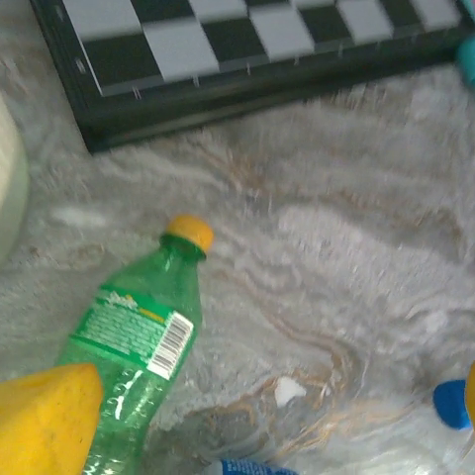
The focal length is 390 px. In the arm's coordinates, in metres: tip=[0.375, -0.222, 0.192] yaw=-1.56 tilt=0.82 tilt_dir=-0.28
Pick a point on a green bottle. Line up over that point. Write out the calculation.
Green bottle: at (138, 346)
Going straight down, the gripper lands at: (204, 375)
Gap right in the picture ~ -0.040 m
Gap up in the picture ~ 0.014 m
Picture right, in the arm's axes = (cos(yaw), sin(yaw)) = (cos(-1.56), sin(-1.56)) = (0.011, -1.000)
Picture up, in the arm's axes = (-sin(yaw), cos(yaw)) = (1.000, 0.011)
Move = gap right * picture right + gap up * picture up = -0.040 * (0.011, -1.000) + 0.014 * (1.000, 0.011) = (0.014, 0.040) m
New position = tip + move = (0.375, -0.222) + (0.014, 0.040) = (0.389, -0.182) m
Length of the move = sqrt(0.014**2 + 0.040**2) = 0.042 m
Already lined up (within 0.02 m)? 0.042 >= 0.02, so no
